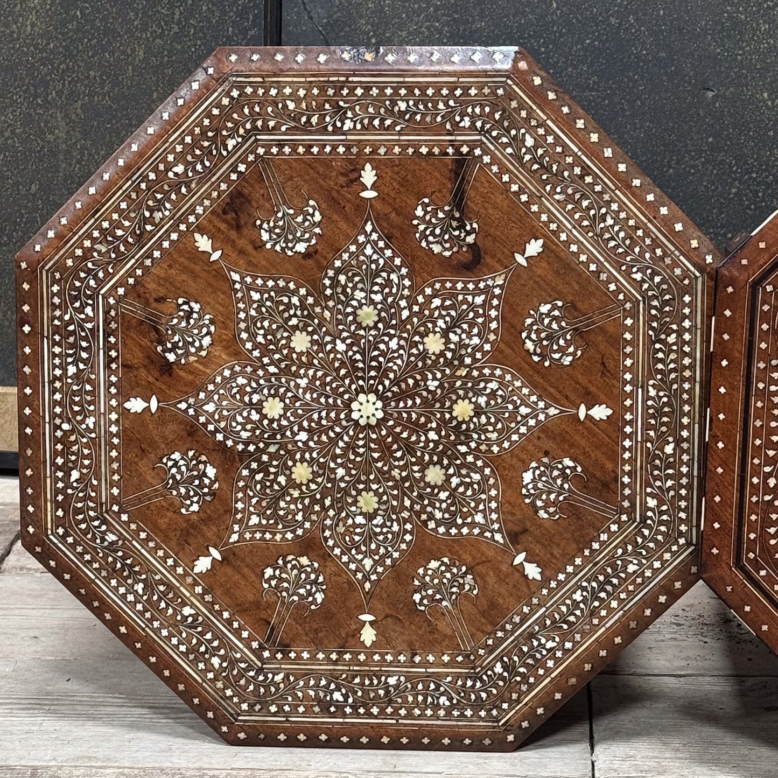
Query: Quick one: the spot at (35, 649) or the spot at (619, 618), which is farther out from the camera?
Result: spot at (35, 649)
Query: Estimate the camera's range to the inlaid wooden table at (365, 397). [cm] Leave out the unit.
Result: 88.2
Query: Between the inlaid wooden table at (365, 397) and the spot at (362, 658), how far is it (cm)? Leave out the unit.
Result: 17.3
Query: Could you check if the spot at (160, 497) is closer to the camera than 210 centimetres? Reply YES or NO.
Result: YES
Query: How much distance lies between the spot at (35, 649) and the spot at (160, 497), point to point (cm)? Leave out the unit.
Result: 20.9
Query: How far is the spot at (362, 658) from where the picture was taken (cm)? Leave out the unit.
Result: 88.7
